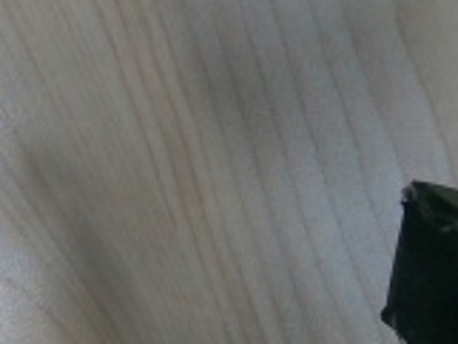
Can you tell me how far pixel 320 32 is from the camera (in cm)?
15.0

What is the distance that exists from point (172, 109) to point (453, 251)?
72 millimetres

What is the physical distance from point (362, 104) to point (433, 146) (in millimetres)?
20

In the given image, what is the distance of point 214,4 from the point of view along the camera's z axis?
144mm

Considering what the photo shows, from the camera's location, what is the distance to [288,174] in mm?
151

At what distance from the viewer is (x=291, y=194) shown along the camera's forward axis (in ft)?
0.497

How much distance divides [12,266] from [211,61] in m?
0.066

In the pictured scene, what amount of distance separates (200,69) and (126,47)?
0.058 feet

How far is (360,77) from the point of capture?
0.153m

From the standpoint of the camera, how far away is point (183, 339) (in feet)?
0.485

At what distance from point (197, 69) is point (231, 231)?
0.039 metres

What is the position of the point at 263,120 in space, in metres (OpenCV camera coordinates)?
(0.007, -0.012, 0.148)

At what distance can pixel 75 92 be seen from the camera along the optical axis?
0.137m

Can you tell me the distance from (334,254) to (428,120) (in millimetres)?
38

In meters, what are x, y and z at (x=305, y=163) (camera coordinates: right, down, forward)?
(0.017, -0.002, 0.152)

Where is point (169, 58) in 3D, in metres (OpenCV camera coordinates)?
(-0.014, -0.026, 0.142)

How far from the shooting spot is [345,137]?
0.154m

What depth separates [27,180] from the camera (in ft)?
0.446
